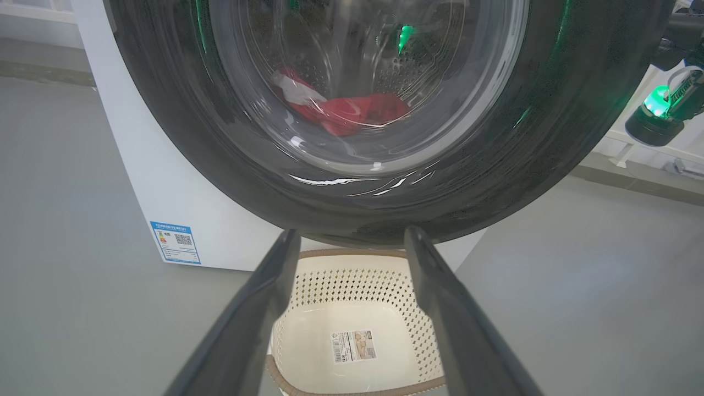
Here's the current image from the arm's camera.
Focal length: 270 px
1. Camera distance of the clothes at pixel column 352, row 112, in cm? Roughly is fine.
It's about 42 cm away.
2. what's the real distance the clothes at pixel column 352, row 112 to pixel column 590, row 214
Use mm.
Around 1240 mm, point to point.
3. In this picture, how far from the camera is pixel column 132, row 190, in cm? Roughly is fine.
It's about 69 cm away.
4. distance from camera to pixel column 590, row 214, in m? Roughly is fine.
Approximately 1.11 m.
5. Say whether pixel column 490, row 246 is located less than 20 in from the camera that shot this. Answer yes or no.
no
